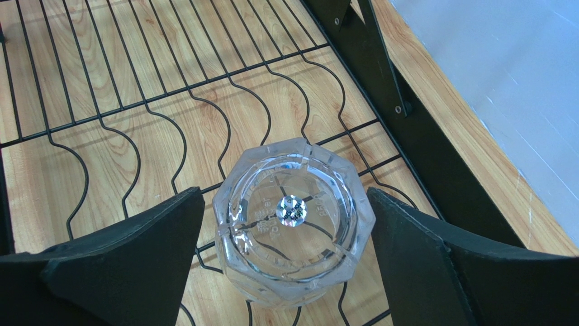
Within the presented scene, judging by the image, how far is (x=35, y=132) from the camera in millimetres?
239

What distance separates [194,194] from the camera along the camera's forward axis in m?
0.138

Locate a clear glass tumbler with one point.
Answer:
[293,219]

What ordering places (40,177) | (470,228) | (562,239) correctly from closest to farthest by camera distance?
(470,228) < (40,177) < (562,239)

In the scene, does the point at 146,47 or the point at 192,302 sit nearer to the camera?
the point at 192,302

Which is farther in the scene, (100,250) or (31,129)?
(31,129)

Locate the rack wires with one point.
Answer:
(139, 158)

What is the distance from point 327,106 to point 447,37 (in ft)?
0.468

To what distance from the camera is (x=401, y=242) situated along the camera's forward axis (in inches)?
4.18

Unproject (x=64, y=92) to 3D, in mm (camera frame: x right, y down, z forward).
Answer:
(-197, -62, 256)

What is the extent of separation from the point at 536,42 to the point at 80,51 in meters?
0.390

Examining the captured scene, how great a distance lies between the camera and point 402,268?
0.104 m

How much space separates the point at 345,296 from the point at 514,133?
0.694ft

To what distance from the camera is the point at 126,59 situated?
0.907 feet

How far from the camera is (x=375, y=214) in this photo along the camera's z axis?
0.434 ft

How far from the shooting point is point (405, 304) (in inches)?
4.05

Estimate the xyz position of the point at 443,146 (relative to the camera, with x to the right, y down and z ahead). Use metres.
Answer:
(0.107, -0.010, 0.198)

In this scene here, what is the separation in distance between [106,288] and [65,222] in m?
0.187

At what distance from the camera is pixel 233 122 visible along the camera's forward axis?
0.261 metres
